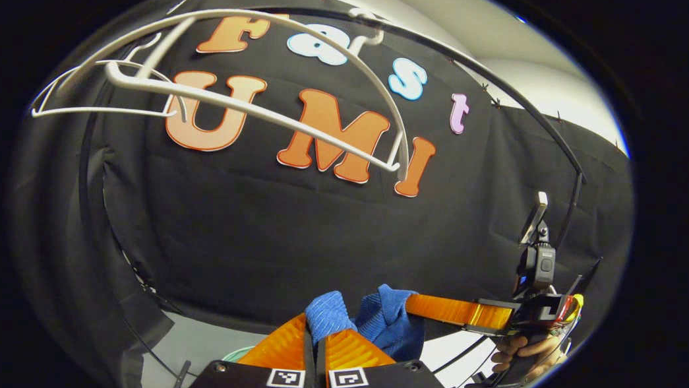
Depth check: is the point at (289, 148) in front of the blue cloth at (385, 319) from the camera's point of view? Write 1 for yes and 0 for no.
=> 0
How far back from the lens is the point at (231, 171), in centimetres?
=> Close to 63.6 cm.
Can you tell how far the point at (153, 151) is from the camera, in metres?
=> About 0.497 m.
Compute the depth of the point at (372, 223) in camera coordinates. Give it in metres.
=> Approximately 0.928 m.
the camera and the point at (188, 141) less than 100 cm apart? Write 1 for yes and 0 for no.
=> 1
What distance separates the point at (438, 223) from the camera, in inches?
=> About 43.4 in from the camera.
